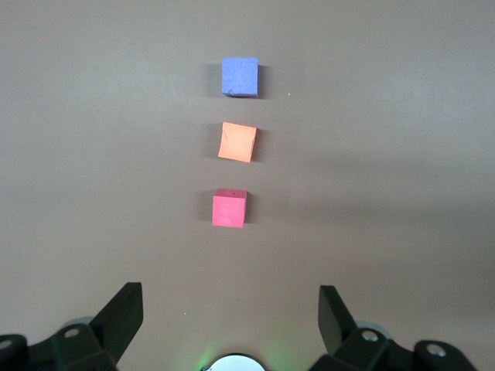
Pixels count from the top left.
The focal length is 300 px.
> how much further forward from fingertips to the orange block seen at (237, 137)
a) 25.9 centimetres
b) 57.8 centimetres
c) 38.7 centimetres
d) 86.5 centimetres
c
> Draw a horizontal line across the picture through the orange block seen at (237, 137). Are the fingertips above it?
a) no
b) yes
a
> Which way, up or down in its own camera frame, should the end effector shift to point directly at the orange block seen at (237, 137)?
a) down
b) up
b
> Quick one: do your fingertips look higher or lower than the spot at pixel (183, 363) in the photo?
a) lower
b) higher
b
